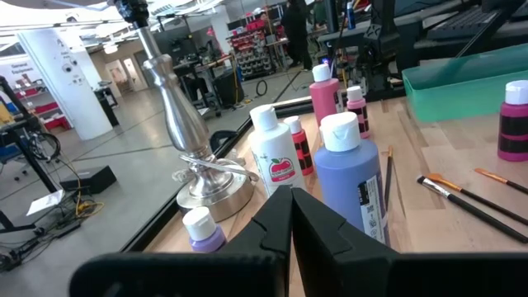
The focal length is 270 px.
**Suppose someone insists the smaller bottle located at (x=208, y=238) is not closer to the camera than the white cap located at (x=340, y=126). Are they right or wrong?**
Right

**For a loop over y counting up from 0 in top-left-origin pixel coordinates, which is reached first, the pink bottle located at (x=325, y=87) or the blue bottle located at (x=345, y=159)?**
The pink bottle

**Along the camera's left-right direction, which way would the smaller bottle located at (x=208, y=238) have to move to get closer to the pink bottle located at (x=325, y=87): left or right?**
Right

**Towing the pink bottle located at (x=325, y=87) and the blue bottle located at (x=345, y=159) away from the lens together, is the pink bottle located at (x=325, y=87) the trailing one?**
No

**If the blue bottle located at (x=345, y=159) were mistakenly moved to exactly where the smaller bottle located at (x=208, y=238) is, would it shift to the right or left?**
Left

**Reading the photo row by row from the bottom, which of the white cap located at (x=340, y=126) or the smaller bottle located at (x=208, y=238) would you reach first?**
The smaller bottle

